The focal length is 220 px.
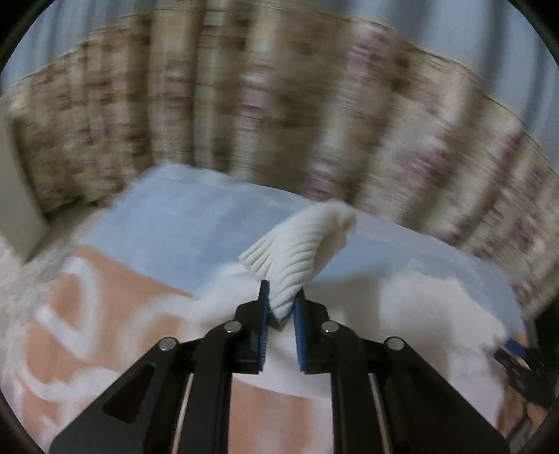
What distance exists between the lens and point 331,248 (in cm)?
13.5

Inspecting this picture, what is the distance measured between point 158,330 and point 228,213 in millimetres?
202

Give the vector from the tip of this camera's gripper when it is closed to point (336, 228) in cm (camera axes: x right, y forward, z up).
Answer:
(3.8, 0.9, 3.5)

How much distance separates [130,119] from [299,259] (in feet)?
2.340

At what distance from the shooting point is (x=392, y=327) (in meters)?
0.226

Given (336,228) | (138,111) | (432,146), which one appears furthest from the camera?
(138,111)

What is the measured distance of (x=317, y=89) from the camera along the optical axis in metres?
0.474

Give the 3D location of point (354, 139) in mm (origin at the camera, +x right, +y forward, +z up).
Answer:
(190, 490, 229)

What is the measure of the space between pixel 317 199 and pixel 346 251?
1.055 ft

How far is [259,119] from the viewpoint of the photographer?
0.442 m

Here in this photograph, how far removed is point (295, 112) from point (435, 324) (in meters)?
0.559

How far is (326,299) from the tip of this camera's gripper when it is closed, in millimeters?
143

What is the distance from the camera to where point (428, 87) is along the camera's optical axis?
1.110ft

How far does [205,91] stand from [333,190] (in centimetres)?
44.8

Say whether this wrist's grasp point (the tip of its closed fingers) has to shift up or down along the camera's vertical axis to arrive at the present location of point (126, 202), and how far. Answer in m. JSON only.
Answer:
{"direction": "up", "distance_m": 0.081}

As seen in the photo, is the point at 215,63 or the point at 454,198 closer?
the point at 215,63

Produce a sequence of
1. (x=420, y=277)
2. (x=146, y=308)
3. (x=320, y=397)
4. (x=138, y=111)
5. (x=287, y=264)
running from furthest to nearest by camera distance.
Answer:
(x=138, y=111)
(x=420, y=277)
(x=146, y=308)
(x=320, y=397)
(x=287, y=264)

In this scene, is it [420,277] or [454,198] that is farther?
[454,198]

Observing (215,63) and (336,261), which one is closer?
(336,261)

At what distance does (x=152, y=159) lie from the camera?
2.134ft

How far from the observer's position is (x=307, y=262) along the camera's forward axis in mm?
119

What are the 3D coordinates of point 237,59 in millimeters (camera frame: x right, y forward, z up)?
(-105, 406, 424)

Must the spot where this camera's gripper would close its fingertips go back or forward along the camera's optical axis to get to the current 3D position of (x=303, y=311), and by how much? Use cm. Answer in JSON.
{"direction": "back", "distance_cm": 4.0}

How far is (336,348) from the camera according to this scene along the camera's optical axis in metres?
0.065

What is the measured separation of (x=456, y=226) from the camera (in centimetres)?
49.3

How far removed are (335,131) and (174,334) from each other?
0.520 metres

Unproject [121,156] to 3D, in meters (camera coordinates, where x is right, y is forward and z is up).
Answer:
(-0.548, 0.567, 0.251)
